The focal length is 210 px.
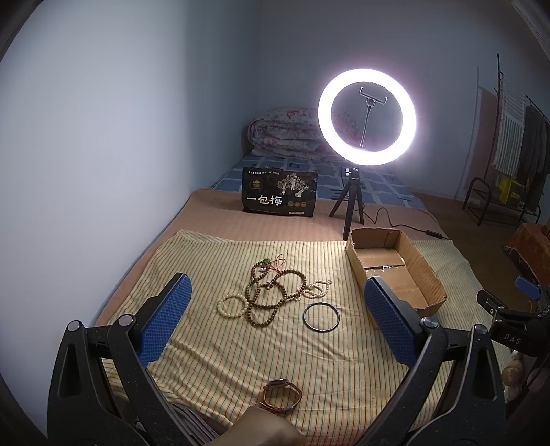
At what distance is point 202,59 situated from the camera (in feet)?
1.996

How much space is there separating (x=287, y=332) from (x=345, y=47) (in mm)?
1875

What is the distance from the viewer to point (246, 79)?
113.0 centimetres

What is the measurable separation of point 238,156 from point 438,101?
5.976 ft

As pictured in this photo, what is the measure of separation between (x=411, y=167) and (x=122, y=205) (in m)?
2.101

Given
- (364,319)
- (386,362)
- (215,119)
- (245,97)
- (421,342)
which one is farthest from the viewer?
(245,97)

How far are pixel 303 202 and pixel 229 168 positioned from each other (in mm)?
613

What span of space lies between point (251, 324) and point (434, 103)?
83.69 inches

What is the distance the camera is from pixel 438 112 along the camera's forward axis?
132.3cm

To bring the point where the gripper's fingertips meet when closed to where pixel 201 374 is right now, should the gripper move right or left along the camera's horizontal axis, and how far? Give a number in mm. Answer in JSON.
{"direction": "left", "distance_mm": 117}

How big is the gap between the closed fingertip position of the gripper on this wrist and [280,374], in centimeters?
25.4

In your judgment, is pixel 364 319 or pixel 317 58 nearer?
pixel 364 319

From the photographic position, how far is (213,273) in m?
0.445

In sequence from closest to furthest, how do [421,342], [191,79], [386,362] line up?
1. [421,342]
2. [386,362]
3. [191,79]

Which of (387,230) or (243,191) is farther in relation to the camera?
(243,191)

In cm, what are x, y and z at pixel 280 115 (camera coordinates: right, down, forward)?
(3.1, -60.9, 117.8)

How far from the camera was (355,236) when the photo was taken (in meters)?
0.511

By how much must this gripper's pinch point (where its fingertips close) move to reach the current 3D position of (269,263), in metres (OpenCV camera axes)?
(-0.014, 0.075, 0.353)

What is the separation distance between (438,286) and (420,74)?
1.868 m

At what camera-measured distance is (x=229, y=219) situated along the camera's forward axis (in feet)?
2.113

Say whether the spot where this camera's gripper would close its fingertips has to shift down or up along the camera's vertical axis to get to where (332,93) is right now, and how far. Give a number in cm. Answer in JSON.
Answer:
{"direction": "up", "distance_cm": 34.1}

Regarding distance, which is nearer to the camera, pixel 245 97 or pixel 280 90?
pixel 245 97

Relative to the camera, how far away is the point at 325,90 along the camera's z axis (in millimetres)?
452

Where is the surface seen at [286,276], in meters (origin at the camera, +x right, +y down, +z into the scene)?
(0.023, 0.132, 0.451)

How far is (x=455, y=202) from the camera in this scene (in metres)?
1.628

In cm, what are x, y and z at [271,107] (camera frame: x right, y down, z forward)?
(-3.8, -90.6, 159.7)

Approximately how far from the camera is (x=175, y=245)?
510 millimetres
